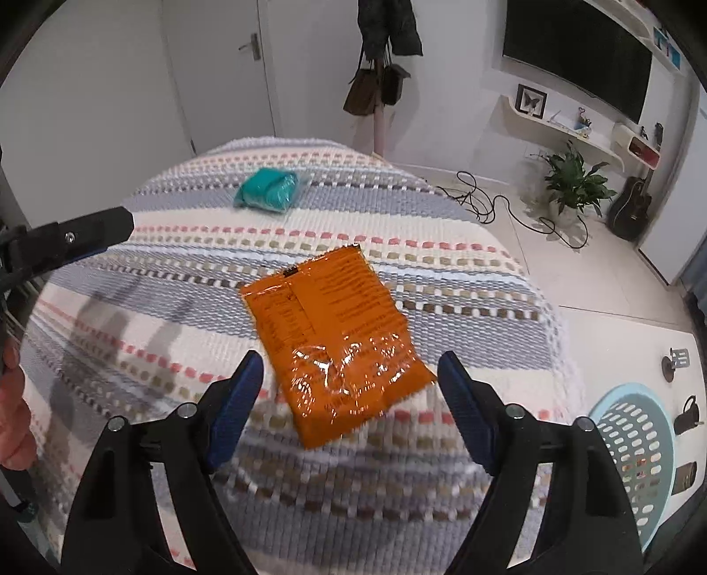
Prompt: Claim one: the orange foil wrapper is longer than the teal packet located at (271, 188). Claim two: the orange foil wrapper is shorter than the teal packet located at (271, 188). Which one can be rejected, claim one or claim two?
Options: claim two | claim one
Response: claim two

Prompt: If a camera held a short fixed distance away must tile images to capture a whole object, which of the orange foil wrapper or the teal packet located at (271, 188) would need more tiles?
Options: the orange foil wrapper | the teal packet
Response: the orange foil wrapper

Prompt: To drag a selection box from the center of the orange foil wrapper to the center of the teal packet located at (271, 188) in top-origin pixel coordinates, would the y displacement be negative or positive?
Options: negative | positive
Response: negative

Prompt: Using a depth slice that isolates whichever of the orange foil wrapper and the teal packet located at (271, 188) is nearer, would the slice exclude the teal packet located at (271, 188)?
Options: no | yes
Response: yes

